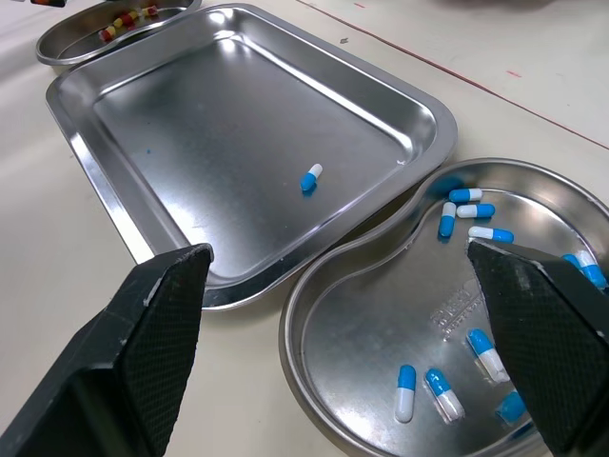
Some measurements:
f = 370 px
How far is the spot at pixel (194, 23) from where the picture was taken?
0.372 meters
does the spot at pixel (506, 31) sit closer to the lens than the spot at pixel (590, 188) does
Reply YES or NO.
NO
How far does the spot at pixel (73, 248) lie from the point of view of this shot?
0.233 meters
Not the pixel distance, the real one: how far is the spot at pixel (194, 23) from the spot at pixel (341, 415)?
0.382 meters
